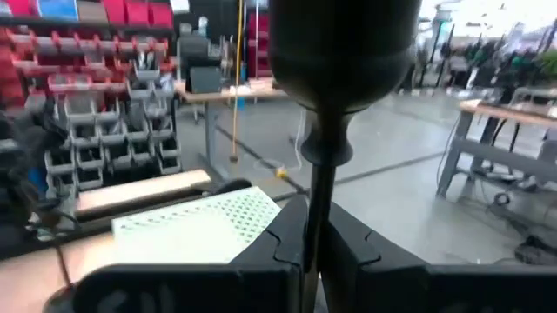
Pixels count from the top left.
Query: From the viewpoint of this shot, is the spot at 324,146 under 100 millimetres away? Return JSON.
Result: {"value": true}
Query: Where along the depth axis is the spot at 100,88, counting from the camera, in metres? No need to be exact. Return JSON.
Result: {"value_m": 1.82}
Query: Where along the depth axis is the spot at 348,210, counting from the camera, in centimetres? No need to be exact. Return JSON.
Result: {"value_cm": 215}
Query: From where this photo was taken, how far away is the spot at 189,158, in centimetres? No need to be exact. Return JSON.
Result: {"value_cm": 273}
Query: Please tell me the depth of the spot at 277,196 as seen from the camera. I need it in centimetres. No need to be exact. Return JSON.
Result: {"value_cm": 225}
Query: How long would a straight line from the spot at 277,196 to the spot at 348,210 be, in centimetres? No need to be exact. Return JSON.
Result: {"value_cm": 56}
